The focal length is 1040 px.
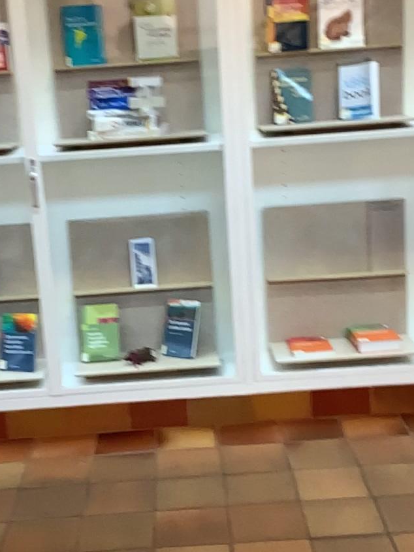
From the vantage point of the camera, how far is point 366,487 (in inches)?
143

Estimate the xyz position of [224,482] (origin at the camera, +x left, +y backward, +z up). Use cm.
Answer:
(-6, -374, -74)

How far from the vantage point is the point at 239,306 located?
419cm

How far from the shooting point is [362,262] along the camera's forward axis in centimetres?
451

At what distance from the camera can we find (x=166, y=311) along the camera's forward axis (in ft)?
14.7

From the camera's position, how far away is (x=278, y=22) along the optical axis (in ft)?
13.9

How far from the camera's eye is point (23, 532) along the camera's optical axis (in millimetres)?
3426

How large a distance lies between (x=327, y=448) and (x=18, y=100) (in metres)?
1.85

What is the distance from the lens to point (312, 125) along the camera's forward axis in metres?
4.32

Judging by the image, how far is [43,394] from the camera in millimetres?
4310

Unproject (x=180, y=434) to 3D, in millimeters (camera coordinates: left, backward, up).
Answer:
(107, -4173, -633)

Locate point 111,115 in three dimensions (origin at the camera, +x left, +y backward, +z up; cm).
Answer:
(38, -410, 63)

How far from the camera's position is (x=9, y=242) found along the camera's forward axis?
4.45m
